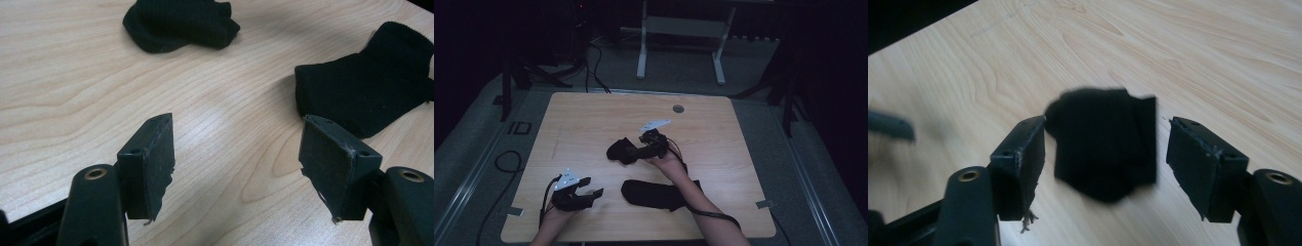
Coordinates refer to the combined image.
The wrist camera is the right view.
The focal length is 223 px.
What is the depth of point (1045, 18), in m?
0.31
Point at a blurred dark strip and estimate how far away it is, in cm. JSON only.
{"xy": [888, 125], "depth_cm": 17.6}
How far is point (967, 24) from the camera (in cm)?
32.8
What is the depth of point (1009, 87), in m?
0.25
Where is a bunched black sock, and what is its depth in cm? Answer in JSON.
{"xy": [1104, 140], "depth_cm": 17.3}
